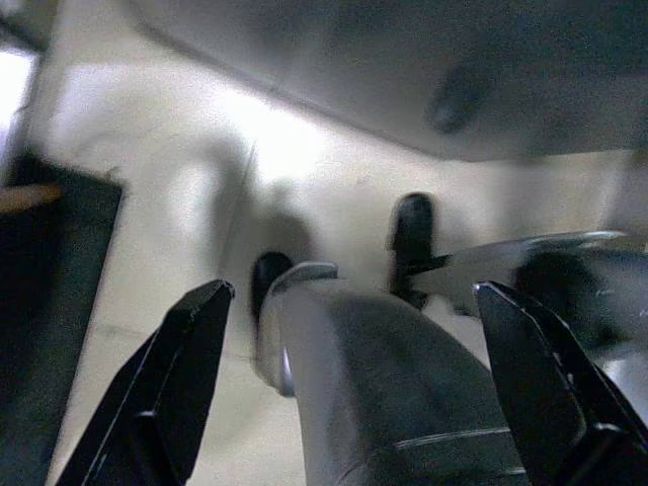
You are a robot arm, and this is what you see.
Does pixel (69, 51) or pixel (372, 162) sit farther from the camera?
Pixel (372, 162)
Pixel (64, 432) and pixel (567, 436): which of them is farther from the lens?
Pixel (64, 432)
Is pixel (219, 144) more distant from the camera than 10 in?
Yes
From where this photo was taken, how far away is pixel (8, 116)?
19.7 in
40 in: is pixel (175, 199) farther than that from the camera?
No
